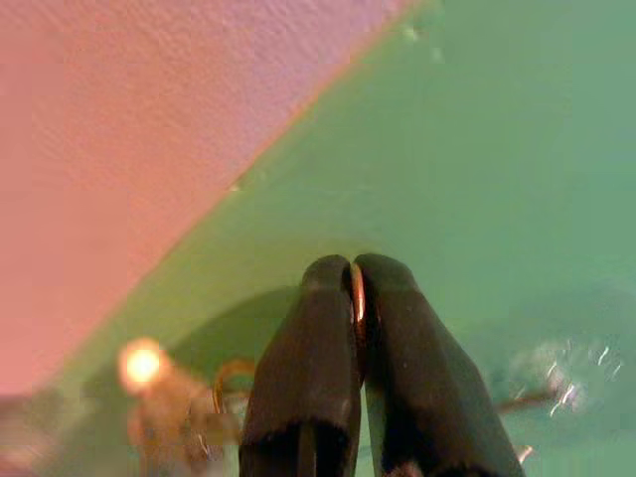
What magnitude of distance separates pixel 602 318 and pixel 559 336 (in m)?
0.011

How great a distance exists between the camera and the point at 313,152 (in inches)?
3.99

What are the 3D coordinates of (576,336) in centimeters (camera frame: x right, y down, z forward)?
(6.8, 2.6, 10.7)

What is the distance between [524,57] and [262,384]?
76mm

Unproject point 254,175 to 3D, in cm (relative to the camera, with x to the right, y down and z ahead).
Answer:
(-1.8, -1.7, 11.1)

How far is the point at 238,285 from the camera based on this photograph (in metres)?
0.125

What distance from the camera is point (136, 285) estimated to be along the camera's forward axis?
0.471ft

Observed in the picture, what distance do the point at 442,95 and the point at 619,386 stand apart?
96 mm

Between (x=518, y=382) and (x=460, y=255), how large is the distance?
0.153ft

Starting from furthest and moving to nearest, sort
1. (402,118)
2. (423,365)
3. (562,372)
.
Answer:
(562,372) → (402,118) → (423,365)

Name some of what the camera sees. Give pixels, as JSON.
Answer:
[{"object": "thin brass-coloured key ring", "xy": [358, 295]}]

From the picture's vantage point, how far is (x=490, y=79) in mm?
80

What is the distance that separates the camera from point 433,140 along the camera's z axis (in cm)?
9.0

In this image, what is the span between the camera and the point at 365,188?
0.100 metres

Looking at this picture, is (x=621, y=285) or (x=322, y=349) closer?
(x=322, y=349)

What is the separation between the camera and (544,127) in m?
0.083

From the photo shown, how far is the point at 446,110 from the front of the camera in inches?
3.36

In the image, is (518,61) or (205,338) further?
(205,338)
